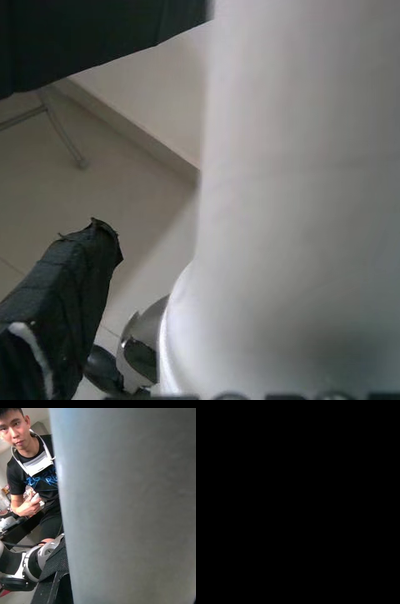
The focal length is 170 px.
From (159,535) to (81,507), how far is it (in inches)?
0.98

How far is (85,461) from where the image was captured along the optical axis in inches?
1.81

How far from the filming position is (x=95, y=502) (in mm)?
49

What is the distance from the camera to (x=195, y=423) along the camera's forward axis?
0.132ft

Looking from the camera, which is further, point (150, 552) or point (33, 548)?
point (33, 548)

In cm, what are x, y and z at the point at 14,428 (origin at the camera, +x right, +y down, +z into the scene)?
(-43.5, -40.6, 85.8)

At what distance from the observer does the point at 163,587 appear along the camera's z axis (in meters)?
0.057

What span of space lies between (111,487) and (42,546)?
1.042ft

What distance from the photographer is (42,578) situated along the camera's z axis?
65 millimetres

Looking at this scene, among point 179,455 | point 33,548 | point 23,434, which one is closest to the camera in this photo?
point 179,455

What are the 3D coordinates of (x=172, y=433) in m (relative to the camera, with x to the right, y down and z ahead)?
(0.019, -0.019, 0.042)

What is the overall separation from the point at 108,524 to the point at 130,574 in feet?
0.065

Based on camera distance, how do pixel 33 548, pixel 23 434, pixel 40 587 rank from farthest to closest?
1. pixel 23 434
2. pixel 33 548
3. pixel 40 587

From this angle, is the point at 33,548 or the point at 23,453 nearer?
the point at 33,548

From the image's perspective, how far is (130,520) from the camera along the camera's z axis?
0.048 metres

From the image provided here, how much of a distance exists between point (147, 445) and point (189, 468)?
1.3cm

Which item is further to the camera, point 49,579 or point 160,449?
point 49,579

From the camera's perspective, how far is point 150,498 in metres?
0.046

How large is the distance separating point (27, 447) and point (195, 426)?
1.052m

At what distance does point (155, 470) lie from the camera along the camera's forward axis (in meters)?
0.044

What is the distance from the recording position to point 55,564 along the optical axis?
69mm

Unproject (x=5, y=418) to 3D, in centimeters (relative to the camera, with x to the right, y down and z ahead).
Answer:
(-46.2, -44.0, 82.4)

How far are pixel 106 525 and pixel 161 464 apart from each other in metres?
0.023
